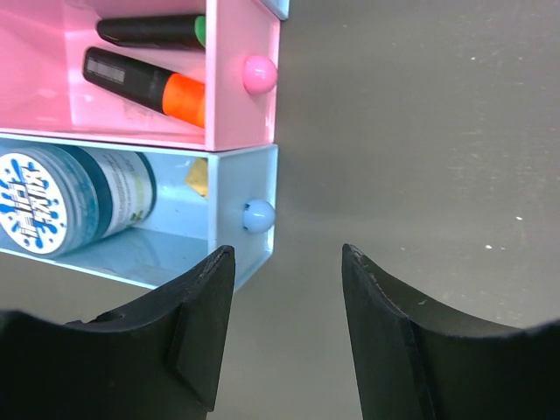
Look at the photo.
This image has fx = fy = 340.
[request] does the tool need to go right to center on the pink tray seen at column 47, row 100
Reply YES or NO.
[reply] NO
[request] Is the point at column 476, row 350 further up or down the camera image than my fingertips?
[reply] down
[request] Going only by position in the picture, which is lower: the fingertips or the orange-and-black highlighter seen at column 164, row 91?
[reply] the fingertips
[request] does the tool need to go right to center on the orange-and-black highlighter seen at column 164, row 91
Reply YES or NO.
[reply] NO
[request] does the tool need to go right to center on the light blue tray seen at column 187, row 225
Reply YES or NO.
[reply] NO
